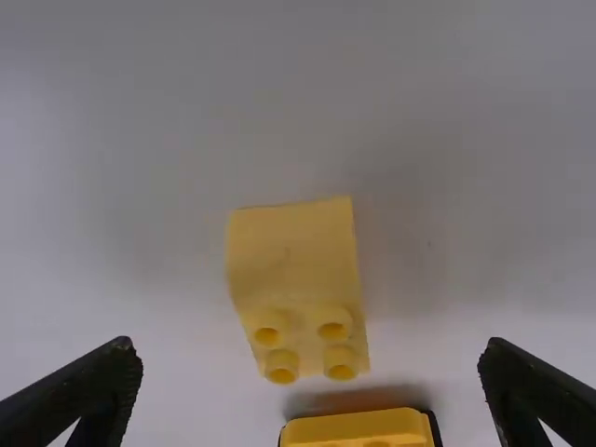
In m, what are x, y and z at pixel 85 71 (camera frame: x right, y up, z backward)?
(-0.050, 0.035, -0.081)

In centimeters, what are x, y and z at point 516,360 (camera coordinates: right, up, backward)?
(4.6, -3.0, -8.0)

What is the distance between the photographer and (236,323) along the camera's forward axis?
0.410 feet

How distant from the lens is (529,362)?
7.6cm

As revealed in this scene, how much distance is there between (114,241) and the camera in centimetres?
10.8

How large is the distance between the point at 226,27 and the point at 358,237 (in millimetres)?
60

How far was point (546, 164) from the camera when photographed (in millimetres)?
87

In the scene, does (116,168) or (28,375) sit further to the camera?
(28,375)

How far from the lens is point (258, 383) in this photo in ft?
0.473

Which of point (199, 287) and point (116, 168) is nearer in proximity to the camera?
point (116, 168)

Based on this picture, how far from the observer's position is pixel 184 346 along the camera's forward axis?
0.134 meters

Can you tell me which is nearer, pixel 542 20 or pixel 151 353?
pixel 542 20

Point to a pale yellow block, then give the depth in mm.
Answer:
[293,264], 85 mm

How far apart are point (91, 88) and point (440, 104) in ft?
0.260

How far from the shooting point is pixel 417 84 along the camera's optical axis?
79 millimetres

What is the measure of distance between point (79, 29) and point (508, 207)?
0.357ft

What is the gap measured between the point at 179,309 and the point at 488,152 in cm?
10.4

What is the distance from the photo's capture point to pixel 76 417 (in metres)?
0.071
